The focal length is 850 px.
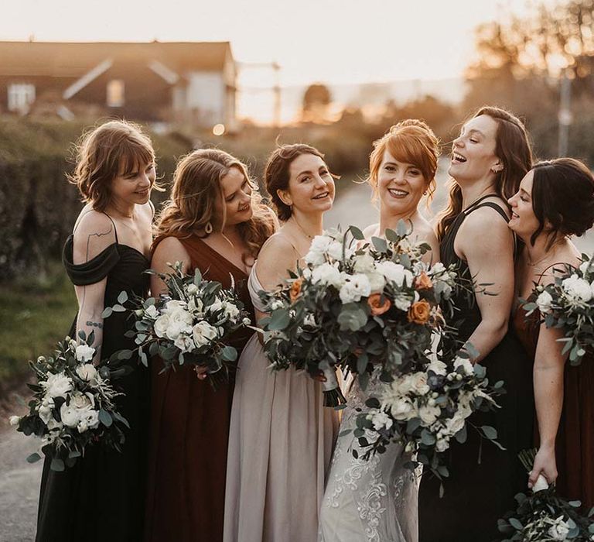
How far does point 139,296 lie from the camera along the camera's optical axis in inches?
187

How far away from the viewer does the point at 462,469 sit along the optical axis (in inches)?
169

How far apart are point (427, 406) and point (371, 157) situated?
1838 millimetres

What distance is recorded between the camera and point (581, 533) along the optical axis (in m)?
3.93

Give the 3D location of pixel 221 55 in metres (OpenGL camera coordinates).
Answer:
(-4.14, 11.82, -46.81)

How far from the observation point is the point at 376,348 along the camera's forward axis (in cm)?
360

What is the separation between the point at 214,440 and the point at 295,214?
4.42 feet

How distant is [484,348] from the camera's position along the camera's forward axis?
4.17m

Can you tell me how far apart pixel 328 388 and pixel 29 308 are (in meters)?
8.17

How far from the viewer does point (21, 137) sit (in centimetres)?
1238

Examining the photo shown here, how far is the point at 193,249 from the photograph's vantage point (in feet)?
15.7

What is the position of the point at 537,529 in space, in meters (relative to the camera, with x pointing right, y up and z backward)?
(1.11, -1.19, -3.94)

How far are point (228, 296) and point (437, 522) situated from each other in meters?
1.55

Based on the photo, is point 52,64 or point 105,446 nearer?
point 105,446

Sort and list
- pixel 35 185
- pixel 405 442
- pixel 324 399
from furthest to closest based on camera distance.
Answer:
pixel 35 185 > pixel 324 399 > pixel 405 442

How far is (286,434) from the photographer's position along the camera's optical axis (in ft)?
15.1

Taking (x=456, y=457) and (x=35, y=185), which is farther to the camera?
(x=35, y=185)

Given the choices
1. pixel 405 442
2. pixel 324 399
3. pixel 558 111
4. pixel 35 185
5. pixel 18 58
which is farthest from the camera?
pixel 558 111

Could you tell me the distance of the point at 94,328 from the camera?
4617 mm

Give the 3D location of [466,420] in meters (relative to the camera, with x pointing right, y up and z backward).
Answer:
(0.82, -0.72, -4.12)

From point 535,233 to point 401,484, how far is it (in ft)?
4.67

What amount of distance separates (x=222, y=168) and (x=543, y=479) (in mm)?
2378
